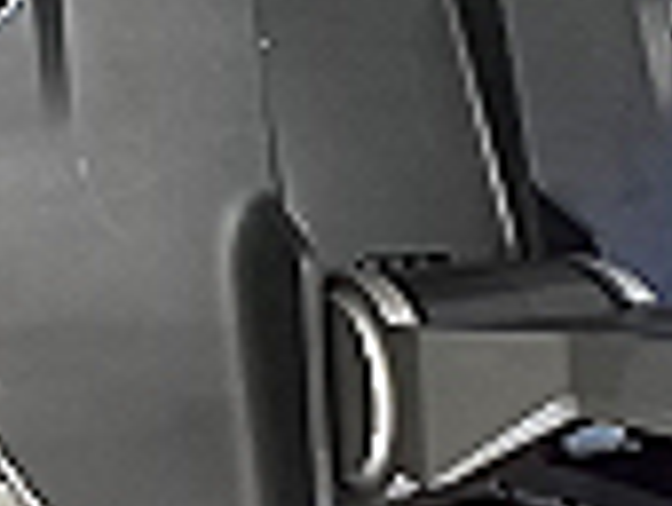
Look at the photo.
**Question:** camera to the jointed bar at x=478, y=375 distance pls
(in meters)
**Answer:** Roughly 0.348 meters

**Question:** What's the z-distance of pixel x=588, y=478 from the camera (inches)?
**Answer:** Roughly 12.5 inches

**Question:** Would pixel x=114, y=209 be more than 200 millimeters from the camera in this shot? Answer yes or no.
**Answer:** Yes

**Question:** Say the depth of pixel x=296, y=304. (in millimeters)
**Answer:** Roughly 412 millimeters

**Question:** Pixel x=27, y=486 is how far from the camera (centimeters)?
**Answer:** Roughly 36.5 centimeters

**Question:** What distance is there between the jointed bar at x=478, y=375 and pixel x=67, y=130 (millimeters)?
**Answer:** Roughly 267 millimeters

